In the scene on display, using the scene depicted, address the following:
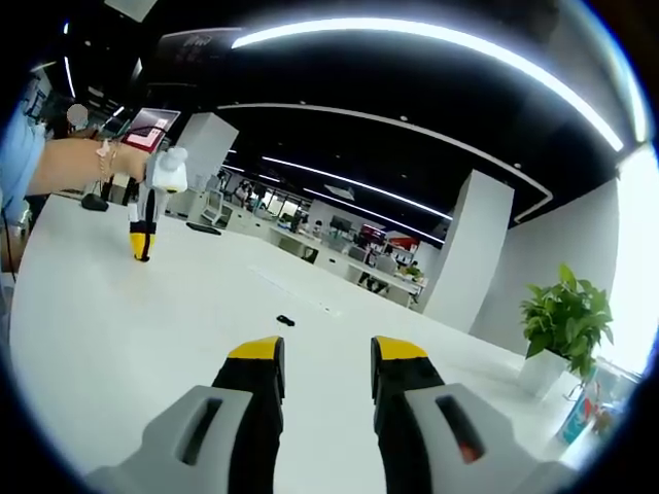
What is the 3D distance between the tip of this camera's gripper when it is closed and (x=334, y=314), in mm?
391

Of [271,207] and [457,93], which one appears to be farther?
[271,207]

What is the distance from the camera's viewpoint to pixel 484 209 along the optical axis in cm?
200.0

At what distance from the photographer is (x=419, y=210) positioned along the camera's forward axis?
3925 millimetres

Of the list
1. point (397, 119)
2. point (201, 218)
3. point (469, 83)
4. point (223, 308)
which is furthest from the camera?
point (201, 218)

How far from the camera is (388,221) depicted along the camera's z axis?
407.3cm

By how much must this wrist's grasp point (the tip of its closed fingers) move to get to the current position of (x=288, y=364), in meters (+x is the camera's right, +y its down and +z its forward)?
(-0.061, 0.093, 0.110)

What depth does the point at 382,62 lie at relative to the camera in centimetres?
143.2

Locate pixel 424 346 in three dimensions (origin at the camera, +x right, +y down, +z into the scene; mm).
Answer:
(254, 266, 490)

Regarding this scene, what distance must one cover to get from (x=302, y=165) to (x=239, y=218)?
1804 mm

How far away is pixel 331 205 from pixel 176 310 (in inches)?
159.12

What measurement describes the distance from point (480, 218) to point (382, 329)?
2240mm

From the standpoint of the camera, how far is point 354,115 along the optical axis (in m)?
2.43

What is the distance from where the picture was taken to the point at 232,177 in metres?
4.25

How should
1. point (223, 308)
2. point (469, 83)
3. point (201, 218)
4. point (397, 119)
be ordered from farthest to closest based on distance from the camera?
point (201, 218) → point (397, 119) → point (469, 83) → point (223, 308)

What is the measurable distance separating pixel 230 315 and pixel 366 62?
2283 millimetres

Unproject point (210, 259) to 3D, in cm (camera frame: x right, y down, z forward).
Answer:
(-29.1, 3.5, 48.0)

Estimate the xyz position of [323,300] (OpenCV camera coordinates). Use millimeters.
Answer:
(-13, 149, 585)

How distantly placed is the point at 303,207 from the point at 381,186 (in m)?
1.56

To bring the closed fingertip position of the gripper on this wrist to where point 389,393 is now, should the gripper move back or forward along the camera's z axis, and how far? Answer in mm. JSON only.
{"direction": "back", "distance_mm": 65}

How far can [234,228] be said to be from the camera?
2.83m

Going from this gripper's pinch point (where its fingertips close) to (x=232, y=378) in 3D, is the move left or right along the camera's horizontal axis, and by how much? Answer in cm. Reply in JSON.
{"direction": "left", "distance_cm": 4.9}

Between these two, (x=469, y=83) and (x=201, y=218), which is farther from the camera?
(x=201, y=218)

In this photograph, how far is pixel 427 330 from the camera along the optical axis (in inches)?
26.07

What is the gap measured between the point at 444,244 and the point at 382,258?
145.3cm

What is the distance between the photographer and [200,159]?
347.6 cm

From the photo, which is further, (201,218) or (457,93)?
(201,218)
